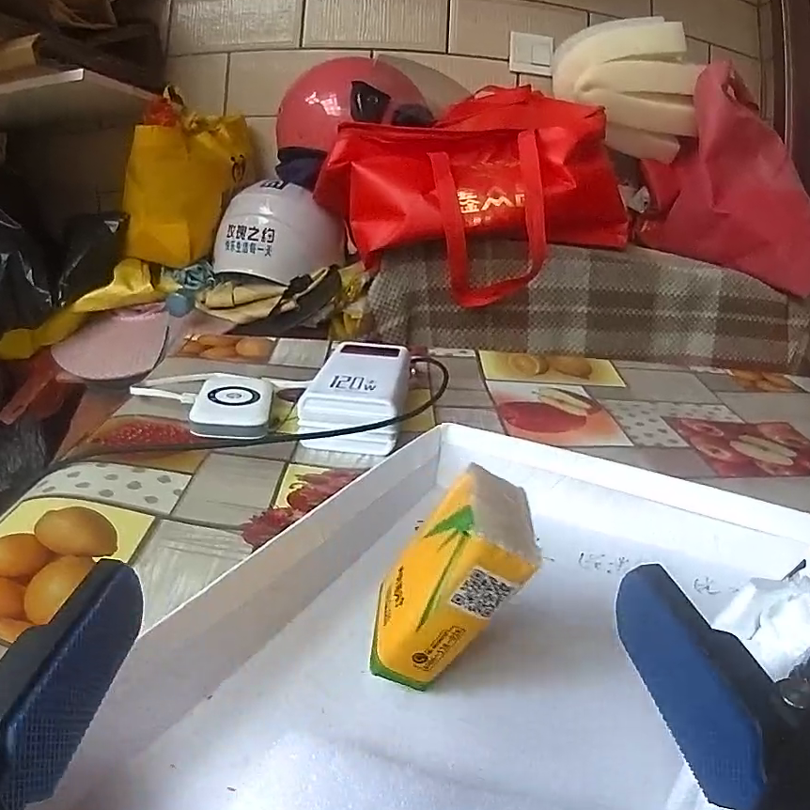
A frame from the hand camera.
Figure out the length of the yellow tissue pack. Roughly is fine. Around 88 mm
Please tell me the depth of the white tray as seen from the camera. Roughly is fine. Around 194 mm
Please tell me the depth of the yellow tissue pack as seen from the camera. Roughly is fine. Around 173 mm
